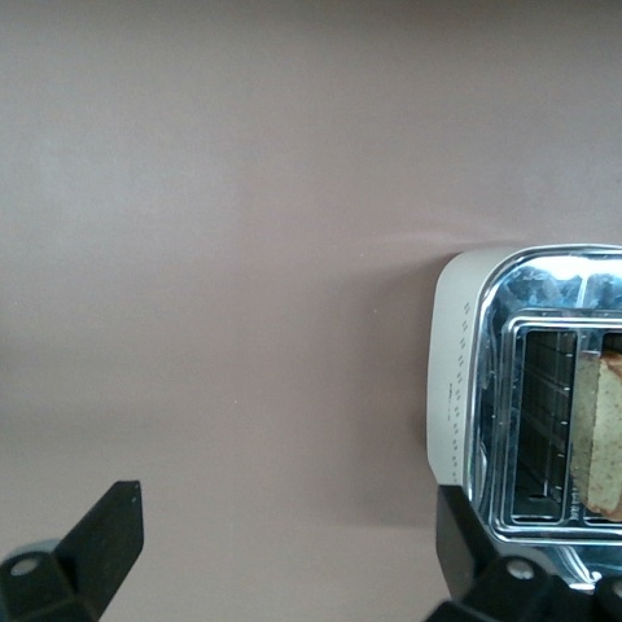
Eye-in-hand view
<question>how far the bread from gripper fingers</question>
<answer>24.9 cm</answer>
<question>Right or left: which way to slide the gripper toward the toaster at (518,314)?</question>
<answer>right</answer>
<question>how far in front of the tool tip is the toaster at (518,314), along the approach</question>
<answer>17.5 cm</answer>
